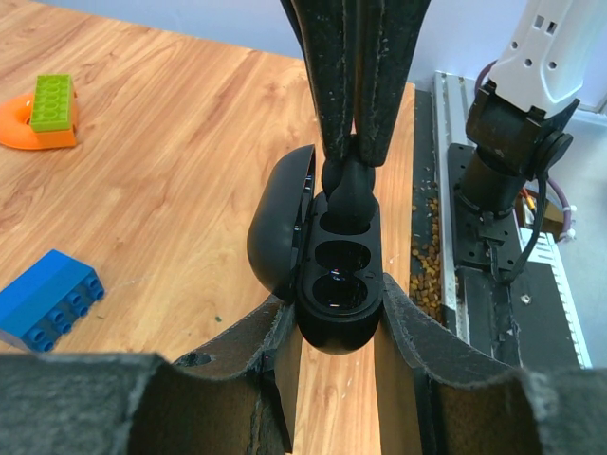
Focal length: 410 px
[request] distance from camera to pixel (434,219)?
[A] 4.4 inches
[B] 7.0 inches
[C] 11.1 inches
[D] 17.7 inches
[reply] D
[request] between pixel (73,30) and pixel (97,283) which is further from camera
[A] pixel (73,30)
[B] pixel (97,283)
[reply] A
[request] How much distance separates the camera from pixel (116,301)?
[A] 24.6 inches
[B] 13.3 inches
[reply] B
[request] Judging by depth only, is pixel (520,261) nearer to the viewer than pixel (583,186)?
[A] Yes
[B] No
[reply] A
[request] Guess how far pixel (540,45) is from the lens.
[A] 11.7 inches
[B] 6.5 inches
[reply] A
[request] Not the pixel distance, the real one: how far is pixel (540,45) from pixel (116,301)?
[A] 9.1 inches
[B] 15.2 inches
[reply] B
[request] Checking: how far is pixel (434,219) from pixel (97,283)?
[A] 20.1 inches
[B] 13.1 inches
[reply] B
